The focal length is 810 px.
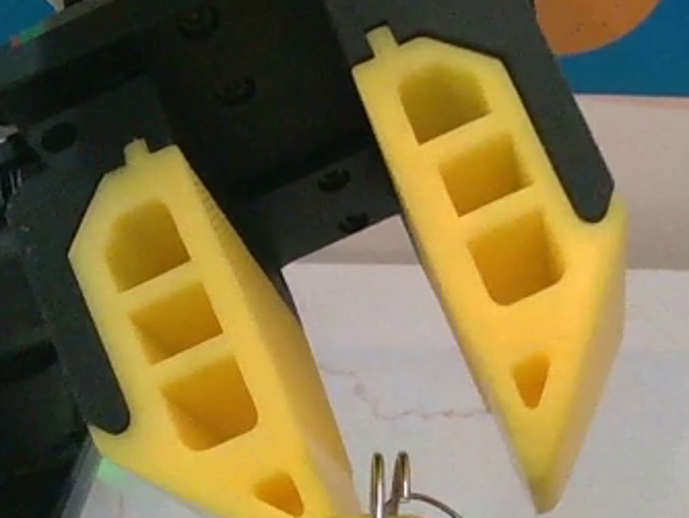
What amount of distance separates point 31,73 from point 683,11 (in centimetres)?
62.2

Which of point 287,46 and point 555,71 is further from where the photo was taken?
point 287,46

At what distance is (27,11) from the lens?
0.620 m

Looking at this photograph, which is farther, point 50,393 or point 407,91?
point 50,393

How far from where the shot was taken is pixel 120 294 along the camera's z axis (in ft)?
0.362

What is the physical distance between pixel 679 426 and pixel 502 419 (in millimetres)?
414

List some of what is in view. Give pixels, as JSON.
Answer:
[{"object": "small wire split ring", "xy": [380, 483]}]

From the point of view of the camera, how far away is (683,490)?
42.2cm

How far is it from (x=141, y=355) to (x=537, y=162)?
0.191 feet

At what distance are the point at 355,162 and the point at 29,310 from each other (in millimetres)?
254

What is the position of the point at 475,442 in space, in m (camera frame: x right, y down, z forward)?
(0.074, 0.104, 0.455)

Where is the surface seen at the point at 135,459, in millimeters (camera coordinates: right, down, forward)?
(-27, 26, 105)

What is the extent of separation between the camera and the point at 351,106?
148 mm

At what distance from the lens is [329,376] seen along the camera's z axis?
512 millimetres

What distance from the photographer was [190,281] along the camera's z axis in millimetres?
110

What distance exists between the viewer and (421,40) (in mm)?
114

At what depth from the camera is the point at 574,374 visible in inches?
3.93

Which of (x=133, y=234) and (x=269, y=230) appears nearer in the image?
(x=133, y=234)
